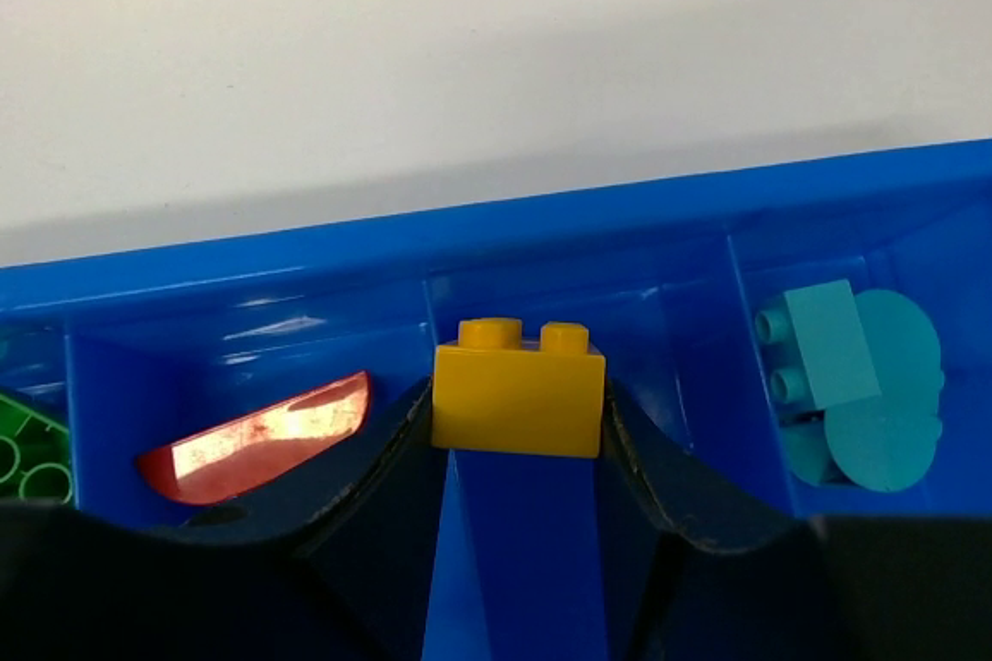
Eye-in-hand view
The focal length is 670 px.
Dragging both straight at the camera, does the yellow lego at x=515, y=394 reach it before the green lego at x=35, y=445?
Yes
If this photo were rotated 180 degrees, would the yellow lego at x=515, y=394 end up to the right or left of the green lego at x=35, y=445?
Left
If the green lego at x=35, y=445 were reflected across the gripper in the camera view, which side of the gripper would it end up on, right or left?
Right
